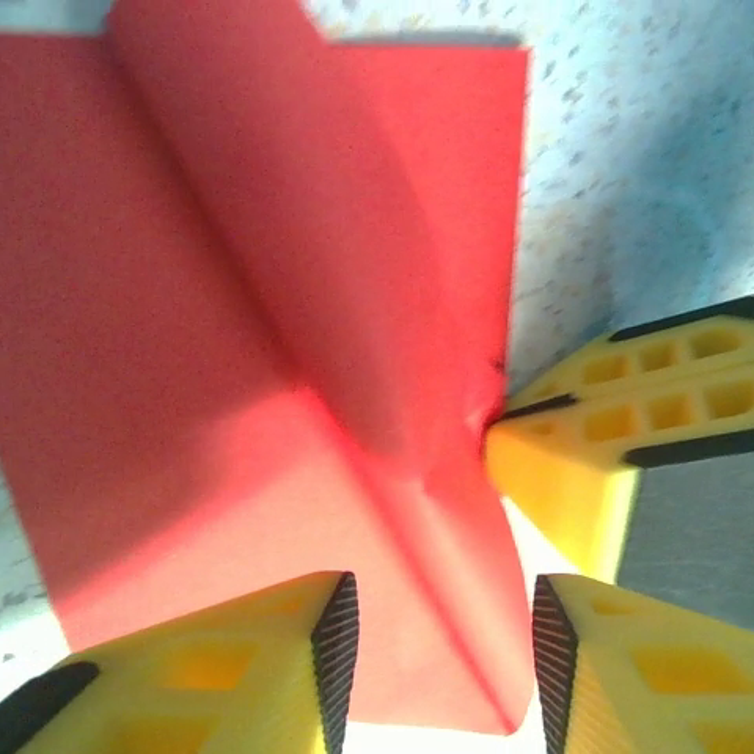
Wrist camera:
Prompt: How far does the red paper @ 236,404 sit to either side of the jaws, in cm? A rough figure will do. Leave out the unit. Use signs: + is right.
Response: -3

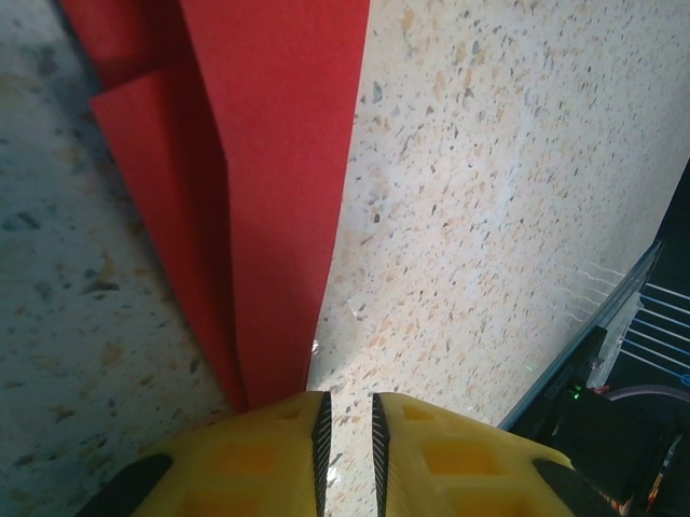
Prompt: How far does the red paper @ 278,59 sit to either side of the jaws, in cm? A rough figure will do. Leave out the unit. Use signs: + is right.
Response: -1

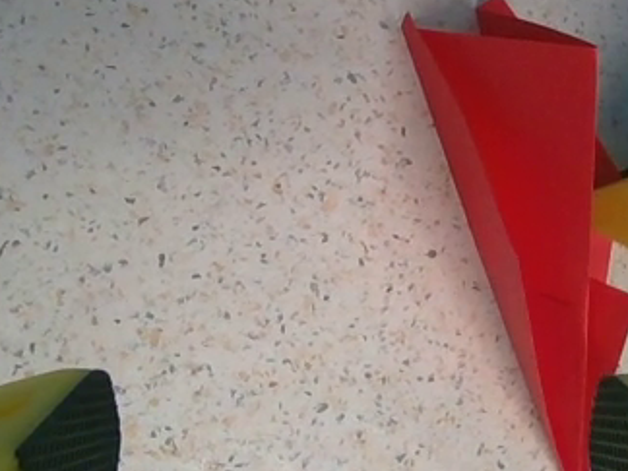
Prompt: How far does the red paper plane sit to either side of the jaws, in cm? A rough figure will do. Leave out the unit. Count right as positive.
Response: 5

